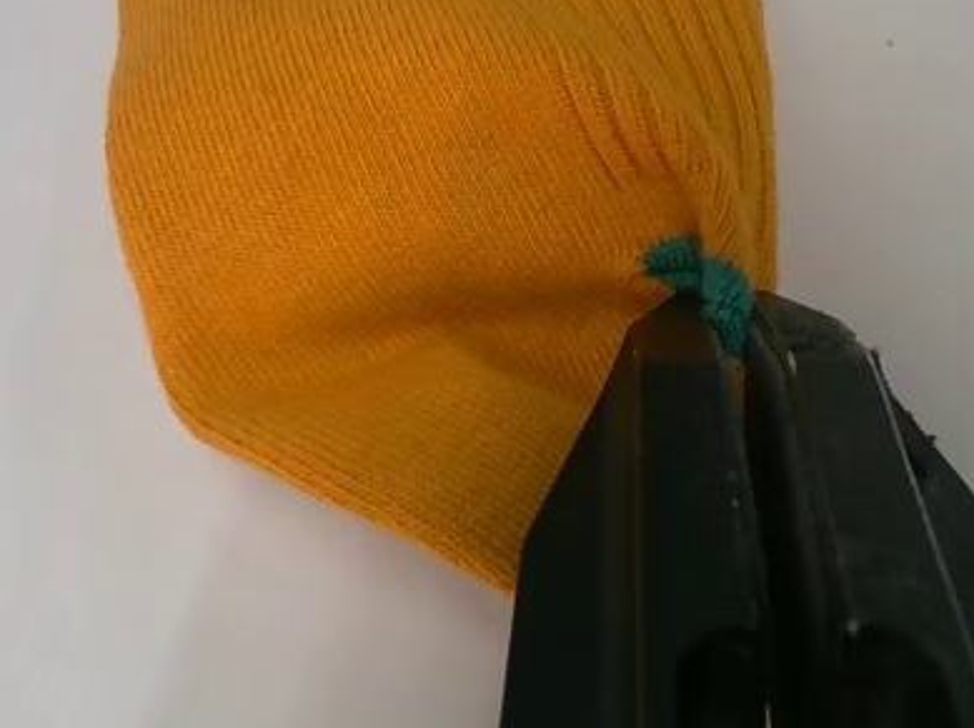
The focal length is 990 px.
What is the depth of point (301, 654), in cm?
9.7
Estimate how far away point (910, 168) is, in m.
0.107
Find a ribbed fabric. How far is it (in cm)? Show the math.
Pixel: (421, 106)
Opposite edges: (109, 136), (759, 15)
Size in the image = √((759 - 109)² + (136 - 15)²) = 661 px
True size ≈ 7.8 cm
Depth = focal length · true size / size in the image = 990 · 7.8 / 661 = 11.7 cm
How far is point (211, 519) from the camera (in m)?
0.104
